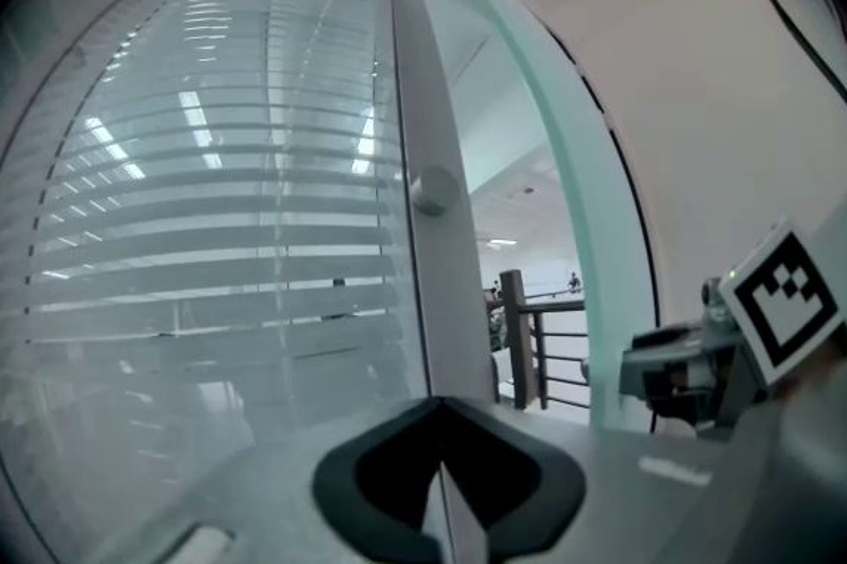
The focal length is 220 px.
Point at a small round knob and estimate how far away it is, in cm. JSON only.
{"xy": [433, 190], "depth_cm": 12.4}
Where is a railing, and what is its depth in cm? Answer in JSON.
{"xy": [517, 342], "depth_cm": 163.7}
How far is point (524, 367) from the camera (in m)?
1.590
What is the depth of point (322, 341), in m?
0.109
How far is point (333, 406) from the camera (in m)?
0.106
